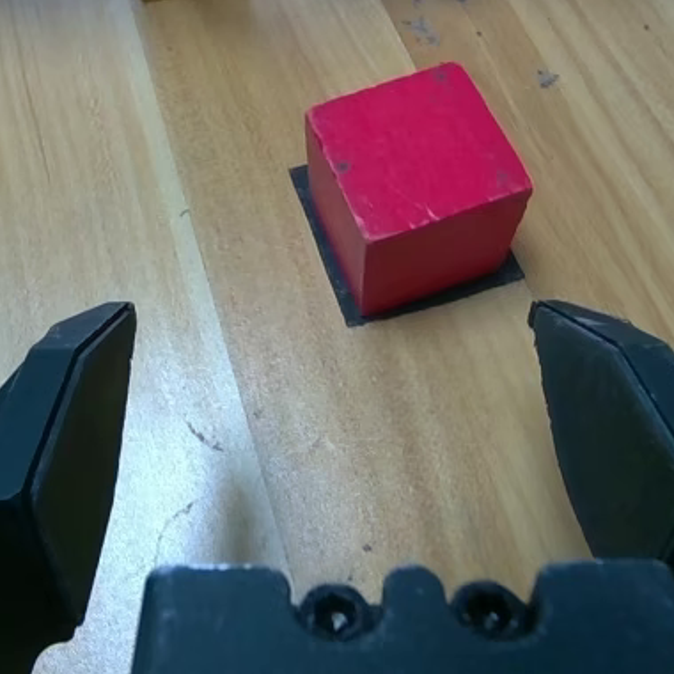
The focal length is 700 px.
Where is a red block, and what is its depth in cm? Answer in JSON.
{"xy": [421, 178], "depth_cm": 15.9}
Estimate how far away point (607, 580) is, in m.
0.061
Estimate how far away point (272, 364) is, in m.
0.181
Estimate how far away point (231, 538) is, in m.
0.164
